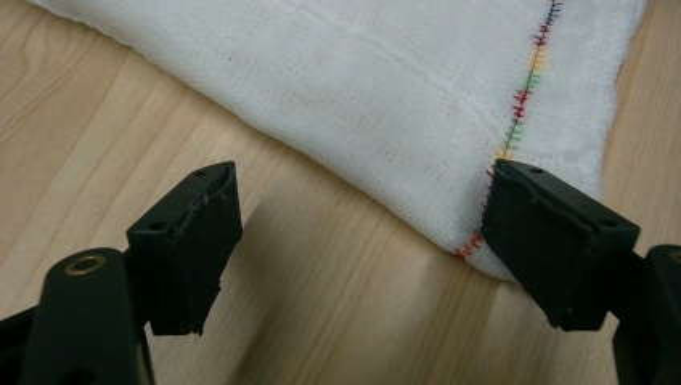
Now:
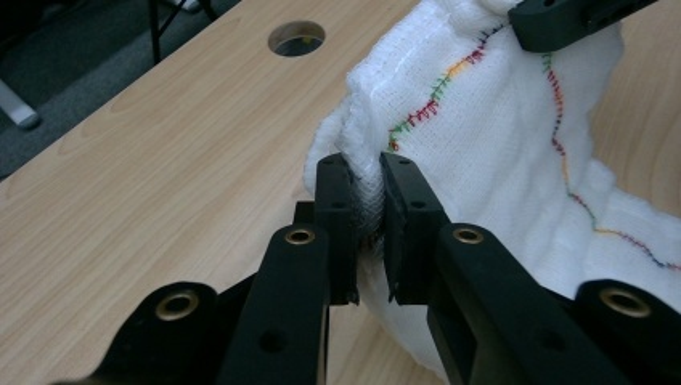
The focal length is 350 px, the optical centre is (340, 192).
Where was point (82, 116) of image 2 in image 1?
out of view
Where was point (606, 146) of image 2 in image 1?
out of view
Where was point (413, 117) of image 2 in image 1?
moved
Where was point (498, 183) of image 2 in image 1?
out of view
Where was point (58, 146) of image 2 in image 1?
out of view
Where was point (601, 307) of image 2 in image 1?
on the gripper
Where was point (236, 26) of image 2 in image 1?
out of view
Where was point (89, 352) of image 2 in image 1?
out of view
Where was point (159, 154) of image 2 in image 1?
out of view
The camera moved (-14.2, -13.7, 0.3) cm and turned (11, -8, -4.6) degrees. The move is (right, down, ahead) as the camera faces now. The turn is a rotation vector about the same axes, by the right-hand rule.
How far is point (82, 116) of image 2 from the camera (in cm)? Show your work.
Same point in image 1: out of view, so can't triangulate
Depth ≈ 124.5 cm
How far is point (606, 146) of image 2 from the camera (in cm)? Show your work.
Same point in image 1: out of view, so can't triangulate
Depth ≈ 21.6 cm
